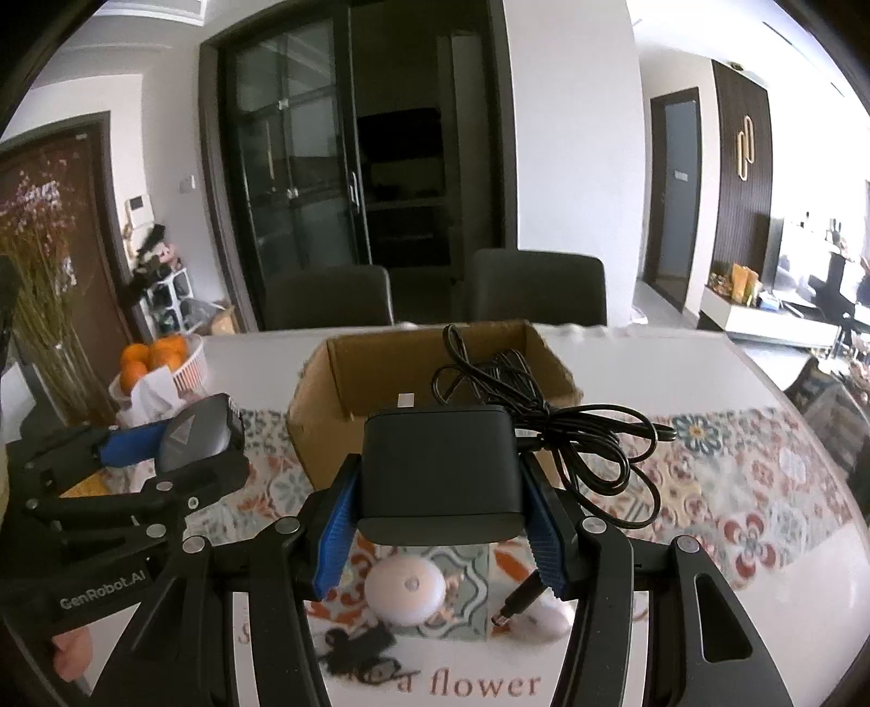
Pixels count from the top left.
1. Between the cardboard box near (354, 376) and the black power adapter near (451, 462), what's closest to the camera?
the black power adapter
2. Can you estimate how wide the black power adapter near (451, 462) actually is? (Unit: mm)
51 mm
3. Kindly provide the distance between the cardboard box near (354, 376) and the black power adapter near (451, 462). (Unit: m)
0.30 m
